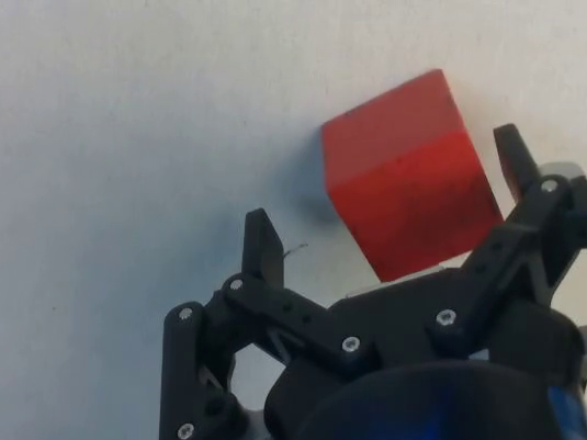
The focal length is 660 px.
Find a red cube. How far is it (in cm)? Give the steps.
Pixel: (406, 187)
Opposite edges: (336, 209), (475, 150)
Size in pixels = √((475 - 336)² + (209 - 150)²) = 151 px
Physical size ≈ 5.0 cm
Depth = focal length · physical size / size in pixels = 660 · 5.0 / 151 = 21.9 cm
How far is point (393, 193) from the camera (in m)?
0.226
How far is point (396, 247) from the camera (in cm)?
24.0
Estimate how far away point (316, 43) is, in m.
0.247
